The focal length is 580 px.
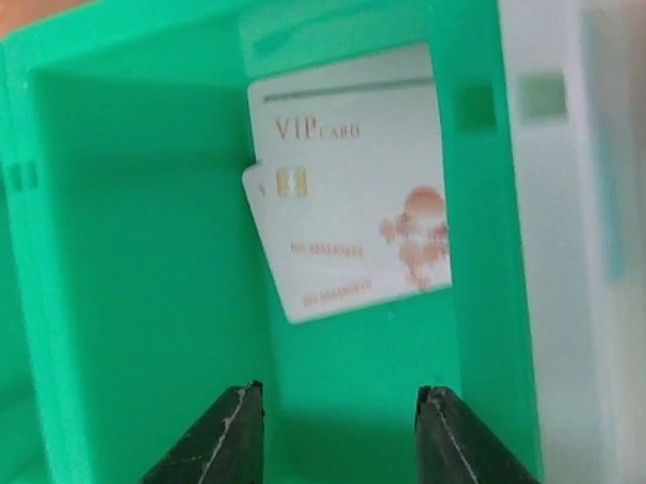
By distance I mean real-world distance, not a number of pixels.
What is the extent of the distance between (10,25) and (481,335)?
27.8 cm

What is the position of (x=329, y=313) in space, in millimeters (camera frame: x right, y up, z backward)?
(2, -24, -194)

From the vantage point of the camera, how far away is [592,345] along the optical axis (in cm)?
7.9

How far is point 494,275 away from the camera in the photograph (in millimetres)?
85

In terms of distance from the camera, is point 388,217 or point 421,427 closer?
point 421,427

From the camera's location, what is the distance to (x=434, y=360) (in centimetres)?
17.6

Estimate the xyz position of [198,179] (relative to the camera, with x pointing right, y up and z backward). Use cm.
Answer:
(-3.9, 2.0, -18.0)

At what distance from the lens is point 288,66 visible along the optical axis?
17.0cm

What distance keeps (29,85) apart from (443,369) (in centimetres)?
13.7

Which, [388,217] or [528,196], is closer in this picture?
[528,196]

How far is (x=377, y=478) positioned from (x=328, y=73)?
13.4cm

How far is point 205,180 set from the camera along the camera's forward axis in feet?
0.60

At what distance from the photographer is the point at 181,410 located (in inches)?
6.85

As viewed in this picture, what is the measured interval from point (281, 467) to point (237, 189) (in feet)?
0.34

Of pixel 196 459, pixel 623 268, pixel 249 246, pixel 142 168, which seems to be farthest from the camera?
pixel 249 246

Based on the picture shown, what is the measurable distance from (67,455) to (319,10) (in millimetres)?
128

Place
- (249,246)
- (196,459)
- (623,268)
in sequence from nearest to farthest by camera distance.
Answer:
(196,459) → (623,268) → (249,246)

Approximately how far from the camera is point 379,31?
136 mm

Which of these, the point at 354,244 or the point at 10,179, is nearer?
the point at 10,179

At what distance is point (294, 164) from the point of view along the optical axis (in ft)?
0.61

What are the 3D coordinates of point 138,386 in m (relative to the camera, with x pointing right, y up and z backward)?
(-0.051, -0.040, -0.161)

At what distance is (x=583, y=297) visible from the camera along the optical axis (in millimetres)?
78

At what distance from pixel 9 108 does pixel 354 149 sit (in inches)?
3.65
